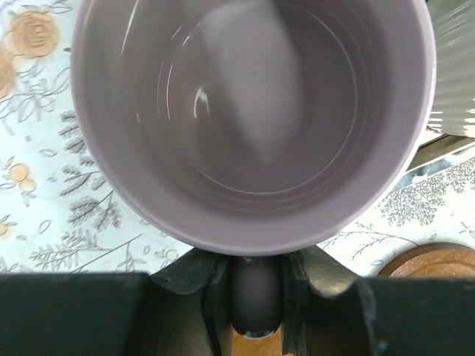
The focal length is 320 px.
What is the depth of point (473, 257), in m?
0.220
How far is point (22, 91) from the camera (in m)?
0.199
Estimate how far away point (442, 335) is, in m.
0.030
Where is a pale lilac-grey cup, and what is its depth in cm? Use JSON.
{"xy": [252, 101], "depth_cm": 12.9}
